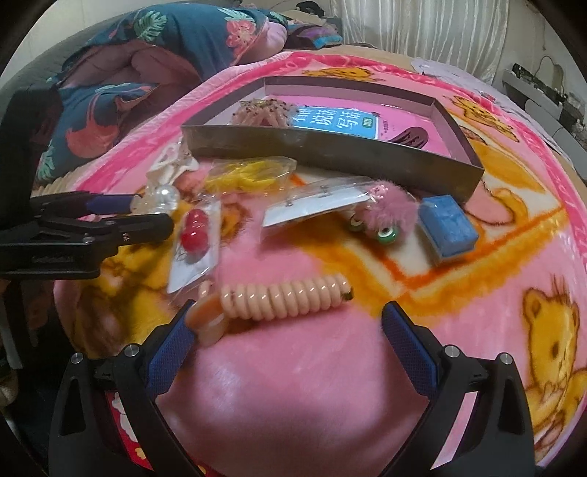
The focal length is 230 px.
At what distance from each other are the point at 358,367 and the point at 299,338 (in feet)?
0.110

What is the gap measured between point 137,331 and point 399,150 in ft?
0.752

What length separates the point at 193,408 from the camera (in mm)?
86

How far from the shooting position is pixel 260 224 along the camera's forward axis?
5.98 inches

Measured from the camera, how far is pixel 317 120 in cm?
25.2

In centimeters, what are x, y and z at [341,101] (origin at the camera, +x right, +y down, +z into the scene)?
(8.0, -22.4, 30.7)

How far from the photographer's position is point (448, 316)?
10.3 cm

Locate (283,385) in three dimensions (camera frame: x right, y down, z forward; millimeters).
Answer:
(-4, 71, 94)

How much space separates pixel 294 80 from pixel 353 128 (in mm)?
179

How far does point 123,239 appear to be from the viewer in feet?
0.343

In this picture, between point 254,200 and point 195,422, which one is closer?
point 195,422

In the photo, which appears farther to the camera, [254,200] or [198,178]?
[198,178]

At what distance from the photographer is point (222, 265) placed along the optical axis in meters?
0.133

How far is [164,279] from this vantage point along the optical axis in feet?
0.425

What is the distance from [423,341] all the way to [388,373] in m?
0.033

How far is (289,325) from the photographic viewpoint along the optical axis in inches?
4.33

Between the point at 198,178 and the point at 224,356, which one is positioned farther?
the point at 198,178

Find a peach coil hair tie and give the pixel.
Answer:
[283,295]
